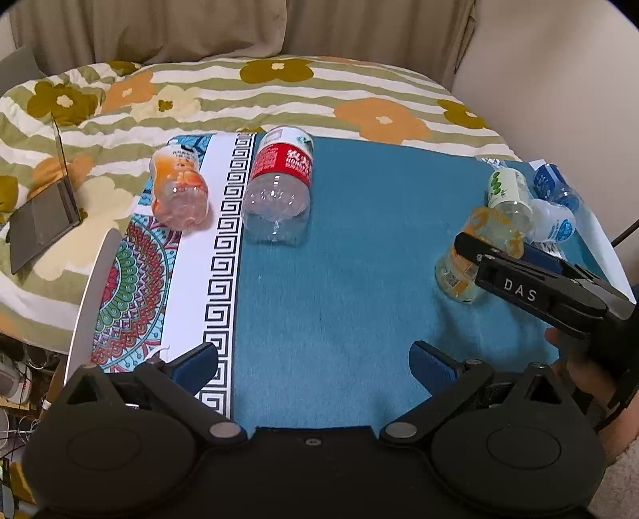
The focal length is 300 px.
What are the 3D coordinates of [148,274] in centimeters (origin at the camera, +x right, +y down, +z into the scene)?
(-15.6, -0.3, 25.0)

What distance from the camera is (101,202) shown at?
522 mm

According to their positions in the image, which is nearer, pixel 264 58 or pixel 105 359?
pixel 105 359

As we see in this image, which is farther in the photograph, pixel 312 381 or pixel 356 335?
pixel 356 335

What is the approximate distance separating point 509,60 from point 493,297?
1179mm

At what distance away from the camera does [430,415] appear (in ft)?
0.22

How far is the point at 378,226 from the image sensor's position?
310 mm

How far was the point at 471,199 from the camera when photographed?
359mm

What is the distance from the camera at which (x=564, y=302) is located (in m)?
0.12

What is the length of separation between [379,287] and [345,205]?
0.340 feet

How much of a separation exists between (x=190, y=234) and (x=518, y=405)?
292 mm

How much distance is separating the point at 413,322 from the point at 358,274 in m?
0.07

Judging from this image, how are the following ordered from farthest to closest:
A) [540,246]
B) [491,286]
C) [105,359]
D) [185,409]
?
[540,246], [105,359], [491,286], [185,409]

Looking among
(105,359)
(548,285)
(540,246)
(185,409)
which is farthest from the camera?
(540,246)

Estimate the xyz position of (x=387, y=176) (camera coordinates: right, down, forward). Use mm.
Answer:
(93, -128, 357)

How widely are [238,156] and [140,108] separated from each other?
28.33 inches

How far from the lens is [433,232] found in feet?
1.04

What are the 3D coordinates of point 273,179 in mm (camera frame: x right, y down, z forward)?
(-36, -86, 250)

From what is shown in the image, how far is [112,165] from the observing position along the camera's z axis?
1.941 feet

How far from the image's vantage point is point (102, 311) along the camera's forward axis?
0.694ft

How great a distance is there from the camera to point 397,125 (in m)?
0.77

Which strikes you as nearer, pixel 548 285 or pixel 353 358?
pixel 548 285

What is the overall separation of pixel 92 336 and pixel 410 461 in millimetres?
255
